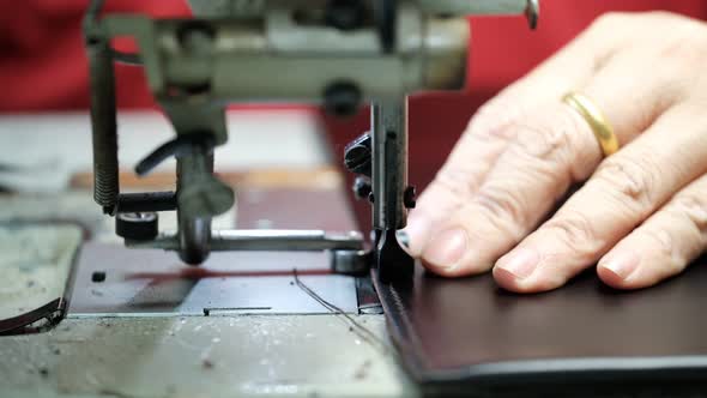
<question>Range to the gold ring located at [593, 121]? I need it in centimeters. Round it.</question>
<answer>The gold ring located at [593, 121] sits about 41 centimeters away.</answer>
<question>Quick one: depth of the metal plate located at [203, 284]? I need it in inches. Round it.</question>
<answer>Roughly 15 inches from the viewpoint.</answer>
